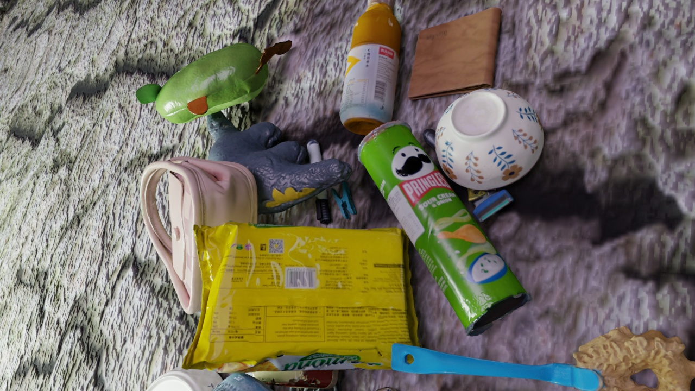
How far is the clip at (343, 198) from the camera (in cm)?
65.6
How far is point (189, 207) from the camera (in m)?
0.645
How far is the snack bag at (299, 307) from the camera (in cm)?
52.7
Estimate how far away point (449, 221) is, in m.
0.489
